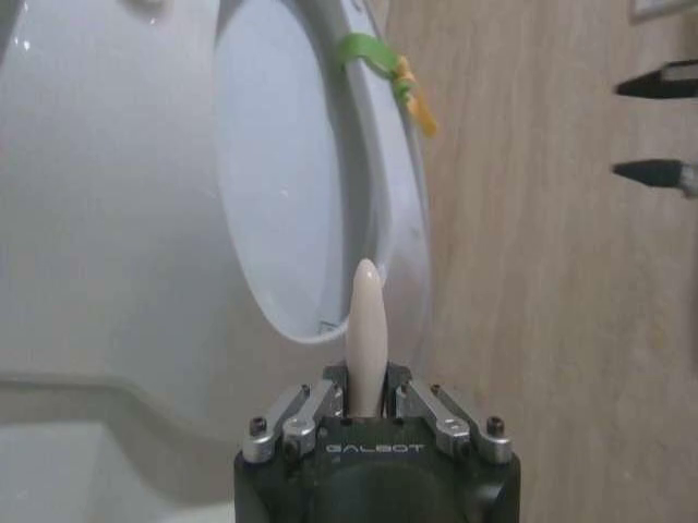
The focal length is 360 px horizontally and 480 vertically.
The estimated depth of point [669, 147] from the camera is 56.8 cm.
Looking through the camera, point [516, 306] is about 65.6 cm away.
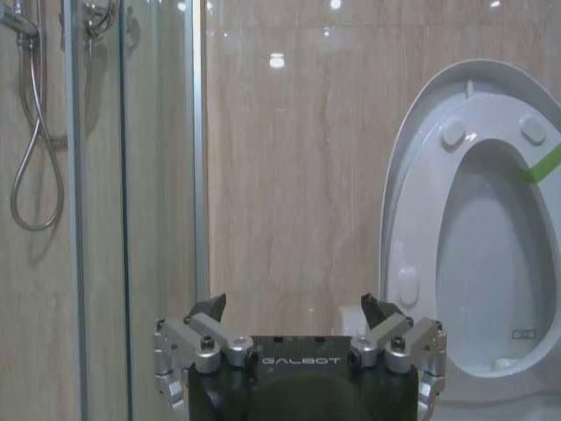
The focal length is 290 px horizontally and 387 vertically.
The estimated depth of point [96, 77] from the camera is 43.7 cm.
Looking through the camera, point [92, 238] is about 42.6 cm away.
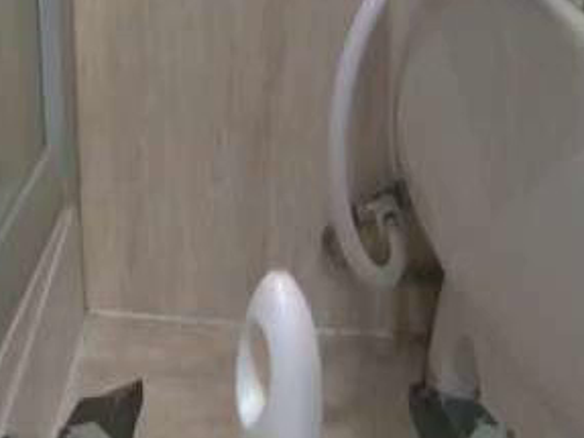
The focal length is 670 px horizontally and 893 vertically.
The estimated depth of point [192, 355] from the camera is 74.6 cm.
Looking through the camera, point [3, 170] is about 66.5 cm away.
